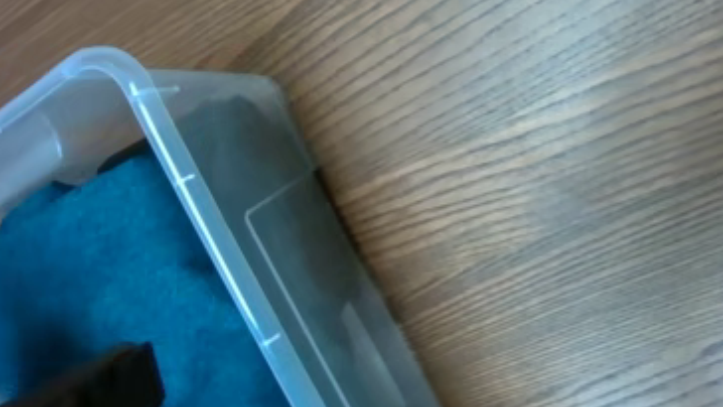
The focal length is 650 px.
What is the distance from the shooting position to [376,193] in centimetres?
41.5

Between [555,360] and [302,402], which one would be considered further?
[555,360]

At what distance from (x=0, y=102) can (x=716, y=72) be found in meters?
0.507

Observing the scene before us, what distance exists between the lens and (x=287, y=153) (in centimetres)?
39.9

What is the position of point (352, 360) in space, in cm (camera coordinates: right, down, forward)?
(-0.3, 8.4, 35.9)

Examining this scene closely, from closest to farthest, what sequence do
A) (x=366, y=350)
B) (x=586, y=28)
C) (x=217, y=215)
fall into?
(x=217, y=215) → (x=586, y=28) → (x=366, y=350)

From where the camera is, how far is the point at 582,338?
382mm

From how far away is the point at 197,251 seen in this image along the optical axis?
33.2 cm

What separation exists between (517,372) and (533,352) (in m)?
0.018

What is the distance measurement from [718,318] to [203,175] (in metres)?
0.285

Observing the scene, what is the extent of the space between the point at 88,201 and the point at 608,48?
0.279 meters

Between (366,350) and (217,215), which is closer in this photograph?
(217,215)

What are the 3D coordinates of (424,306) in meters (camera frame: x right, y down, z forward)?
(0.042, 0.066, 0.421)

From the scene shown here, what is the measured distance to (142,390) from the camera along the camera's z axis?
0.330 feet

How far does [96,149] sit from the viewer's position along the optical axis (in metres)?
0.398

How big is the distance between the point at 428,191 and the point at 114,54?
0.623 ft

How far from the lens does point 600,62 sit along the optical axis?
337 mm

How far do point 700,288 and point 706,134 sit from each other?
0.292ft

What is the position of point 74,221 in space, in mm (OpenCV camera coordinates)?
(-139, 8, 342)

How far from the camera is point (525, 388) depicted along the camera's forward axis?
40.7 centimetres

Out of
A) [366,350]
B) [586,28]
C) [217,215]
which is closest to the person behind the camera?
[217,215]

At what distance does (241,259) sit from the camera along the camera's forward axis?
30.3 centimetres
